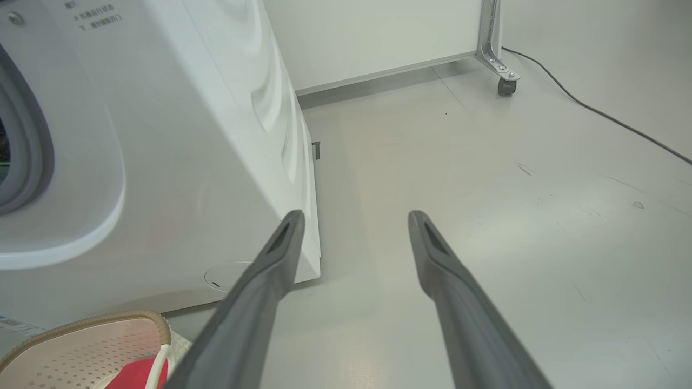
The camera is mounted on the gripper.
Find which of the washing machine at column 189, row 162 and the basket at column 108, row 319 lies farther from the camera. The basket
How far do you reckon the washing machine at column 189, row 162 is from the basket at column 108, row 319? In cm, please. Around 27 cm
Is the distance from the camera to point column 608, row 28 greater than the distance to point column 613, row 185? Write 1 for yes and 0 for no. 1
Measured from the camera, is point column 494, row 25 farther than point column 148, row 147? Write 1 for yes and 0 for no. 1
What's the distance to point column 78, row 124 from the camera position? In cm, please. Around 22 cm
What is the depth value of point column 141, row 180? In cm, please. Around 25 cm
camera to point column 130, row 67 distance pls
In cm, please. Around 18 cm
